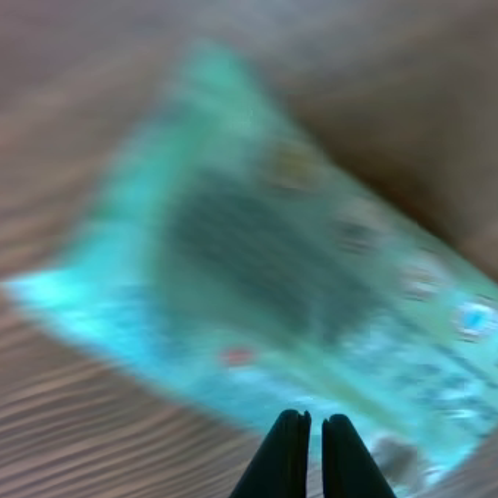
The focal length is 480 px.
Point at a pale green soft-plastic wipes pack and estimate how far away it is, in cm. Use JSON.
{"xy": [243, 279], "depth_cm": 12.4}
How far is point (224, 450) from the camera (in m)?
0.151
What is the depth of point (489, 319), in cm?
13.3
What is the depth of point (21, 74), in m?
0.116
